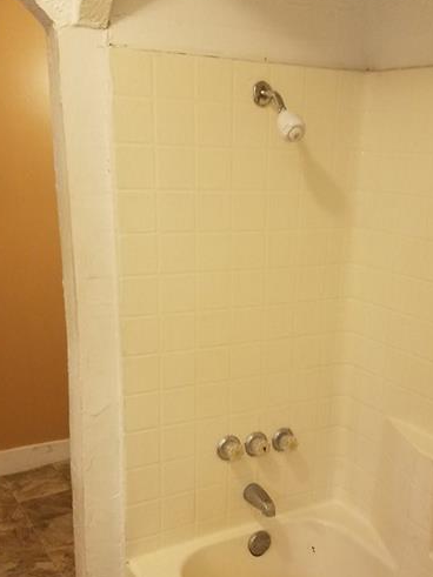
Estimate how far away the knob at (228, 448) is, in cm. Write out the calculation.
Edges: (215, 450), (244, 450)
Physical size ~ 8.8 cm
Apparent size = 244 - 215 = 29 px
Focal length ~ 680 px
Distance from the camera = focal length * physical size / apparent size = 680 * 8.8 / 29 = 206.3 cm
